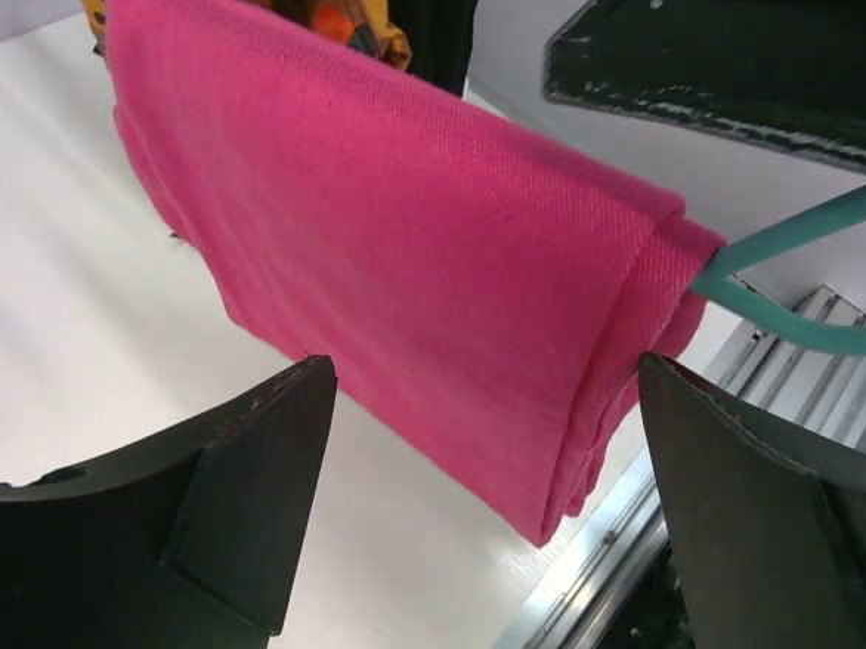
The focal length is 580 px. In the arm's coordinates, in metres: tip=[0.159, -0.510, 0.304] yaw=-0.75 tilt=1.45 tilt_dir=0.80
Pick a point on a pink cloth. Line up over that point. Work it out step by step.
Pink cloth: pixel (483, 278)
Where the gripper would land: (423, 552)
Offset right in the picture ≈ 0.000 m
Offset up in the picture ≈ 0.028 m
Picture right, in the arm's axes = (cos(yaw), sin(yaw)) = (cos(-0.75), sin(-0.75)) = (0.732, -0.682)
Picture up, in the arm's axes = (-sin(yaw), cos(yaw)) = (0.682, 0.732)
Move = offset right × picture right + offset up × picture up = 0.000 × (0.732, -0.682) + 0.028 × (0.682, 0.732) = (0.019, 0.020) m
New position = tip + move = (0.159, -0.510) + (0.019, 0.020) = (0.178, -0.490) m
Distance to move = √(0.019² + 0.020²) = 0.028 m
Already lined up (within 0.02 m)? 0.028 ≥ 0.02, so no
